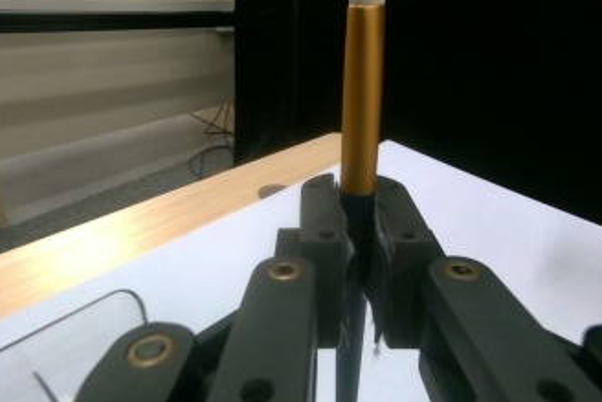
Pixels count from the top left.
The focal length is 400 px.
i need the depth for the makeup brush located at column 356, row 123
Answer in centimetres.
It's about 8.8 centimetres away.
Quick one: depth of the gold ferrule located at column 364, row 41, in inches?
I'd estimate 3.2 inches.
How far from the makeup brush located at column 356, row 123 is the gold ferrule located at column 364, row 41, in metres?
I get 0.017 metres.
